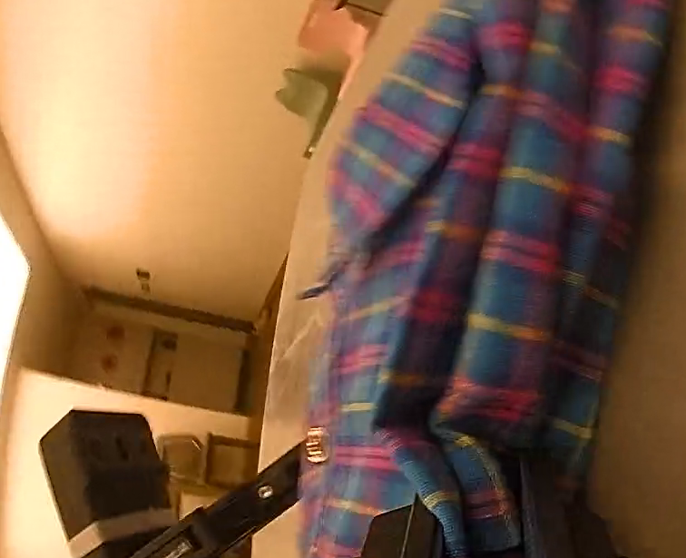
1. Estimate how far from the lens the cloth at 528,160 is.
The camera is 0.117m from the cloth at 528,160.
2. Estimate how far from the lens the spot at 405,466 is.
The camera is 0.107m from the spot at 405,466.
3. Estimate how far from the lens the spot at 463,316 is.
The camera is 0.120m from the spot at 463,316.
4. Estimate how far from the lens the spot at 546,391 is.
The camera is 0.112m from the spot at 546,391.
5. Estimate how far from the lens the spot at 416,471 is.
The camera is 0.104m from the spot at 416,471.
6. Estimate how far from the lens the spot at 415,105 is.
The camera is 0.149m from the spot at 415,105.
